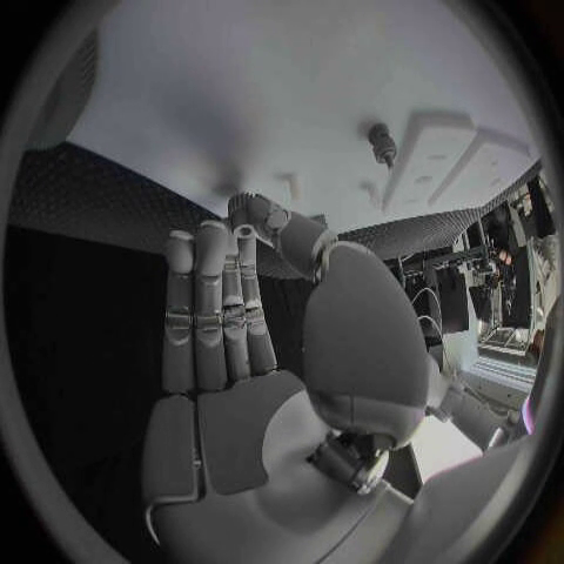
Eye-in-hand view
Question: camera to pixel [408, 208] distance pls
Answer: 14.8 cm

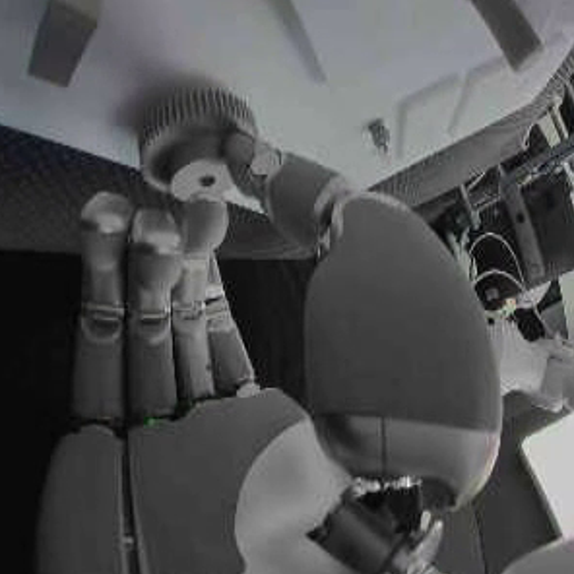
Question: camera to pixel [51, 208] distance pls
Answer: 12.8 cm

